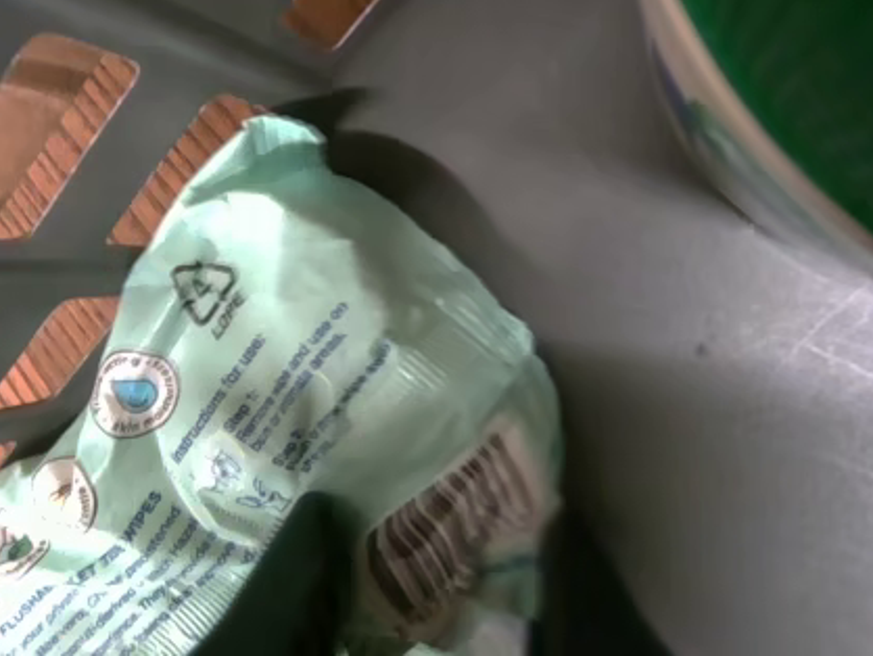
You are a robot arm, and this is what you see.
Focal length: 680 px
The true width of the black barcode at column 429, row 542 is 0.4 inches.
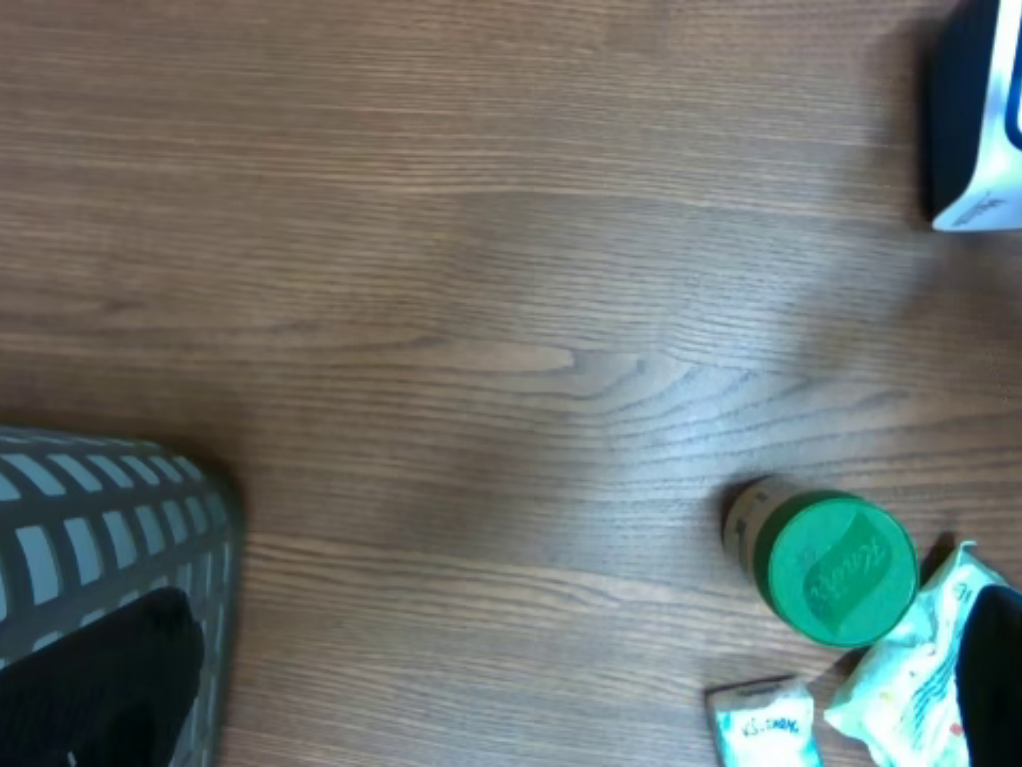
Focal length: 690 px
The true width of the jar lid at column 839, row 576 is 2.5 inches.
